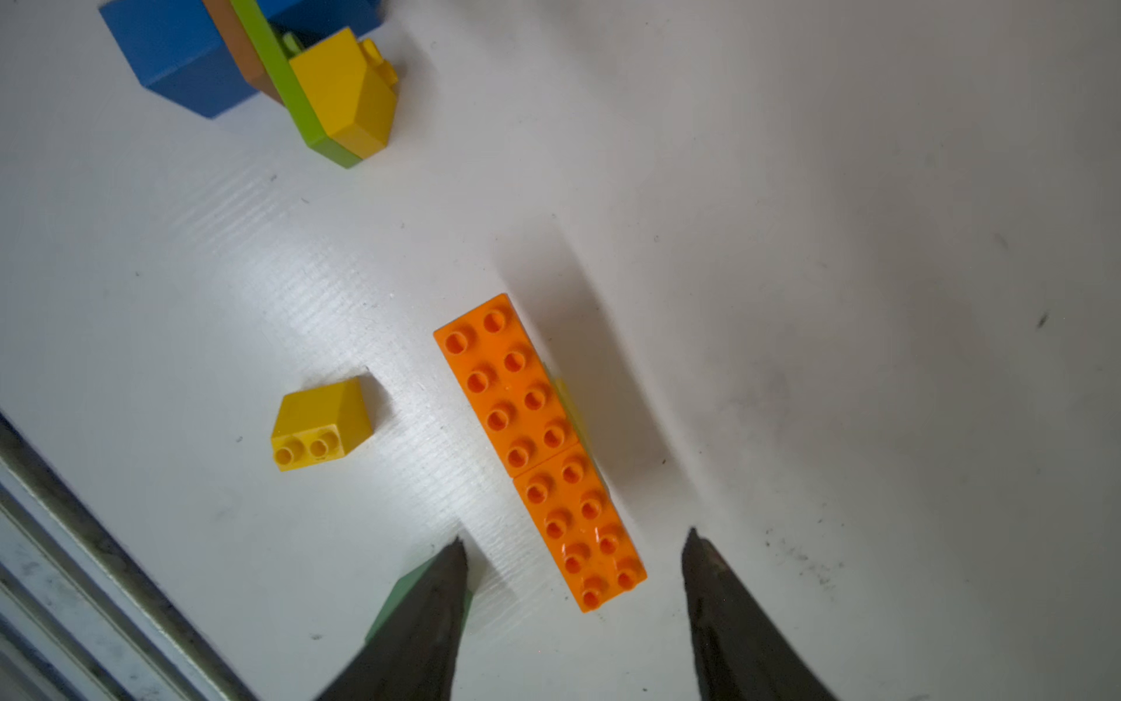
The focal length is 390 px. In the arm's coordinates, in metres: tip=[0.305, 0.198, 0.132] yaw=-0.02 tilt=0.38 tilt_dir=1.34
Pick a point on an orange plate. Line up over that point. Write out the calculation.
Orange plate: at (562, 490)
Spot straight below the gripper: (554, 463)
Offset right in the image ≈ 0.004 m
Offset up in the image ≈ -0.011 m
Image right, in the arm's axes = (cos(yaw), sin(yaw)) = (cos(-0.02), sin(-0.02)) = (1.000, -0.020)
Image up, in the arm's axes = (-sin(yaw), cos(yaw)) = (0.020, 1.000)
Move = offset right · image right + offset up · image up = 0.004 · (1.000, -0.020) + (-0.011) · (0.020, 1.000) = (0.004, -0.011) m
Target = tip + move = (0.305, 0.198) + (0.004, -0.011) = (0.309, 0.187) m
Distance to move = √(0.004² + (-0.011)²) = 0.012 m
Lined up before the move (within 0.02 m)? 0.012 < 0.02, so yes
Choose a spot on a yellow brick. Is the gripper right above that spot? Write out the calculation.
Yellow brick: at (321, 429)
Spot straight below the gripper: (554, 463)
Offset right in the image ≈ -0.107 m
Offset up in the image ≈ 0.005 m
Image right, in the arm's axes = (cos(yaw), sin(yaw)) = (cos(-0.02), sin(-0.02)) = (1.000, -0.020)
Image up, in the arm's axes = (-sin(yaw), cos(yaw)) = (0.020, 1.000)
Move = offset right · image right + offset up · image up = -0.107 · (1.000, -0.020) + 0.005 · (0.020, 1.000) = (-0.107, 0.007) m
Target = tip + move = (0.305, 0.198) + (-0.107, 0.007) = (0.198, 0.205) m
Distance to move = √((-0.107)² + 0.007²) = 0.107 m
Lined up (within 0.02 m)? 0.107 ≥ 0.02, so no
